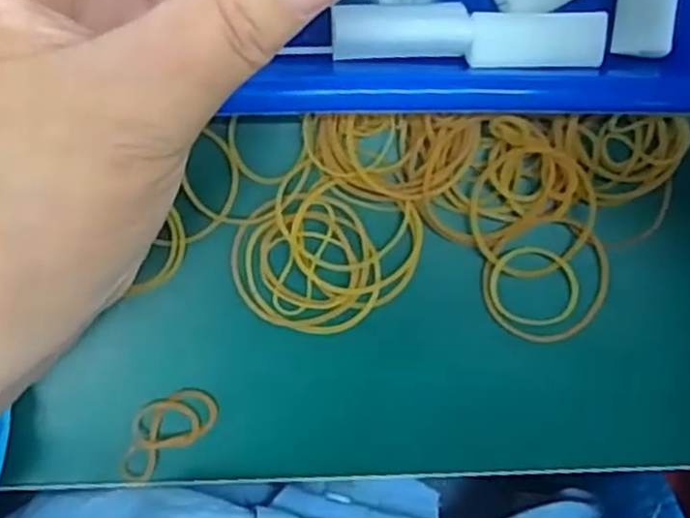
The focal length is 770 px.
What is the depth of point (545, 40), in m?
0.249
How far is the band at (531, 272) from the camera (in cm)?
27.8
